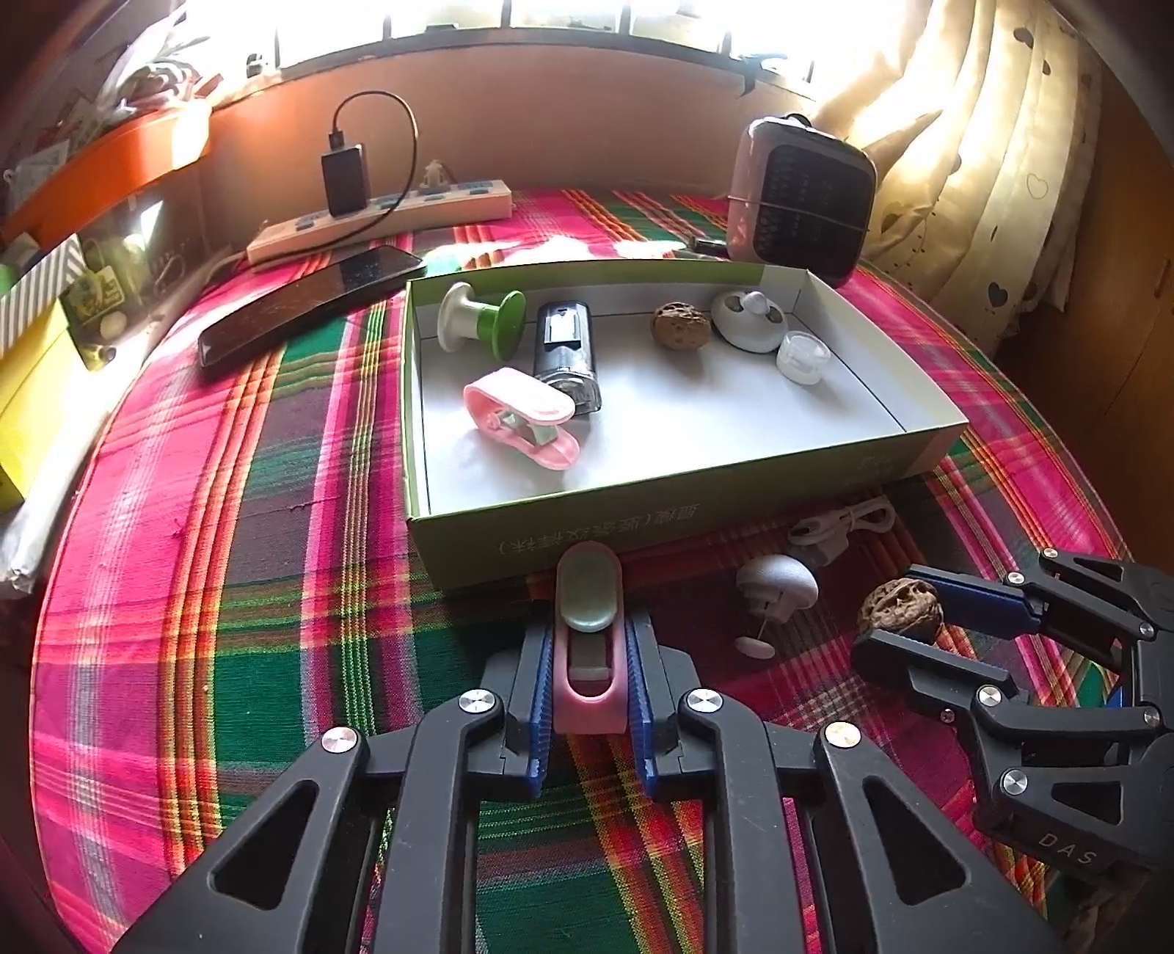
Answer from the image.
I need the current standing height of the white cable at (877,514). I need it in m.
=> 0.017 m
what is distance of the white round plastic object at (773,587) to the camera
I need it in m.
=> 0.117 m
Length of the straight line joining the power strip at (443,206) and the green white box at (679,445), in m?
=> 0.321 m
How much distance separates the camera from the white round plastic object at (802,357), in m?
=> 0.204 m
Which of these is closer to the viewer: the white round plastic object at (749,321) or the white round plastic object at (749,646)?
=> the white round plastic object at (749,646)
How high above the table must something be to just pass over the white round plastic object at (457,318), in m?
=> 0.035 m
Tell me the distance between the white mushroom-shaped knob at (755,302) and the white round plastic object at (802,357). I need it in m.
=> 0.041 m
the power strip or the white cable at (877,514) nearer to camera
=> the white cable
